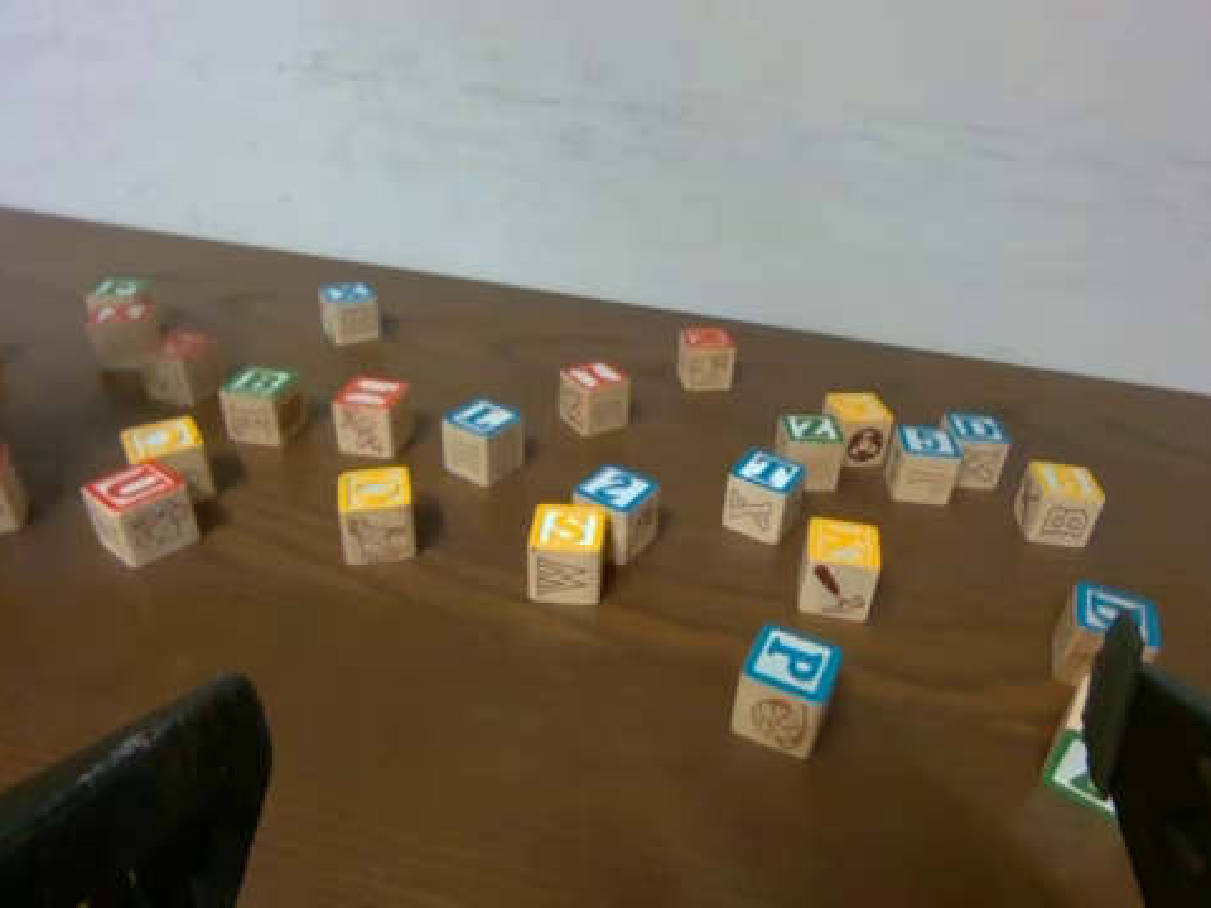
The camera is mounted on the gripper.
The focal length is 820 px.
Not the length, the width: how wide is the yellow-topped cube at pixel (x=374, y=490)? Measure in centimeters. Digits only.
2.9
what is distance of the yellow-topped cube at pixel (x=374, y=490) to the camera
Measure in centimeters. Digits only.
35.4
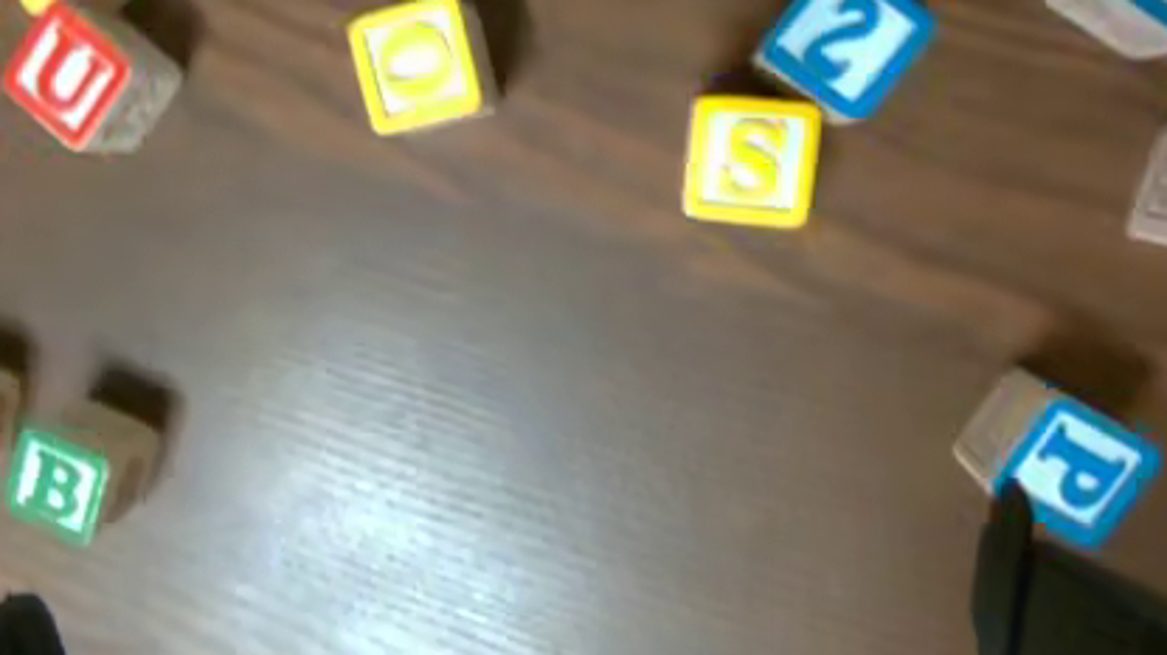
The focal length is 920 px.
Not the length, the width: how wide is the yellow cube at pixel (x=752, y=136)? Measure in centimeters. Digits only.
3.0
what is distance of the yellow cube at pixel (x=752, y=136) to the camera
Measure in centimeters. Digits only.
22.4
